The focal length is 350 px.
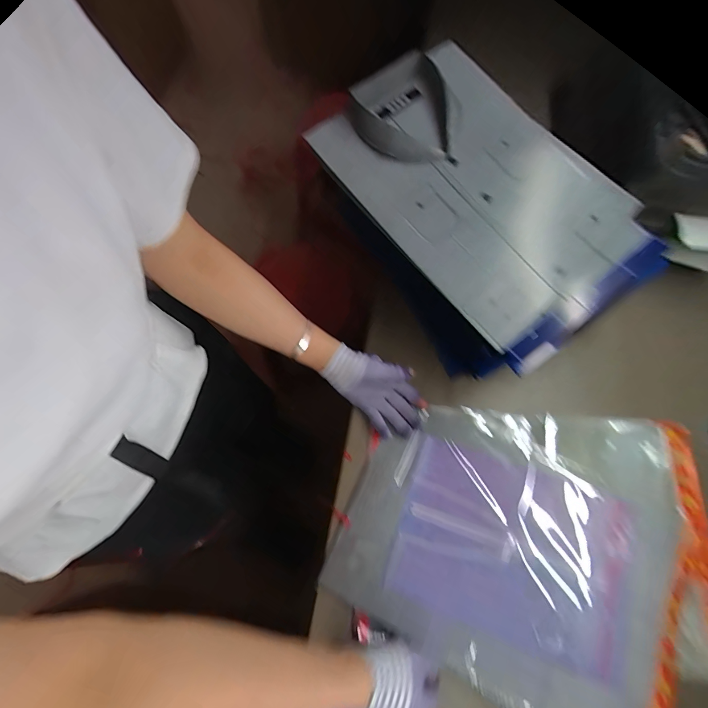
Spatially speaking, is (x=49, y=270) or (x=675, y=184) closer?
(x=49, y=270)

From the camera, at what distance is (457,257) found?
0.46m

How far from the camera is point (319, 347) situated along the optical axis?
0.50m

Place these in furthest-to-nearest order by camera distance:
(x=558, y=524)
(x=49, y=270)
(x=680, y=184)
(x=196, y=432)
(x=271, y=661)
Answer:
(x=196, y=432), (x=680, y=184), (x=558, y=524), (x=271, y=661), (x=49, y=270)

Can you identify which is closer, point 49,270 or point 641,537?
point 49,270

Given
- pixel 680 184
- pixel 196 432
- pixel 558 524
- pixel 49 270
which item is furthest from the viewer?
pixel 196 432

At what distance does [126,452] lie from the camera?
351 millimetres

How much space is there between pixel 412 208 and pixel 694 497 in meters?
0.56

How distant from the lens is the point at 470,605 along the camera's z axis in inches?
17.20

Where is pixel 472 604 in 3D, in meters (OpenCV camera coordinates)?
(0.148, 0.312, 0.437)

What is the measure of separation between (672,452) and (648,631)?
233 millimetres

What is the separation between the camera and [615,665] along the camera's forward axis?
0.41 m

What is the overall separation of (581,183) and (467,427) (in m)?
0.38

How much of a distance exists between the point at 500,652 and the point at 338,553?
0.727 ft

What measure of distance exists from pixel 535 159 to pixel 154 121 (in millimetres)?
458

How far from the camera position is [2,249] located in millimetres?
176

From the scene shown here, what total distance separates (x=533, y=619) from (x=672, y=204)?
2.057 ft

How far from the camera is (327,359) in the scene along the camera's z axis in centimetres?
50.3

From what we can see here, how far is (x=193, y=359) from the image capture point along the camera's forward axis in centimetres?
41.9

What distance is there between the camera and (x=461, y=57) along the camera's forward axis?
0.51 m

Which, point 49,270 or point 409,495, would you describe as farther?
point 409,495

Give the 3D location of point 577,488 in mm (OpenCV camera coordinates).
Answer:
(292, 176, 458)

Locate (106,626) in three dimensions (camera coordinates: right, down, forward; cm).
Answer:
(-18.1, 19.8, 25.5)
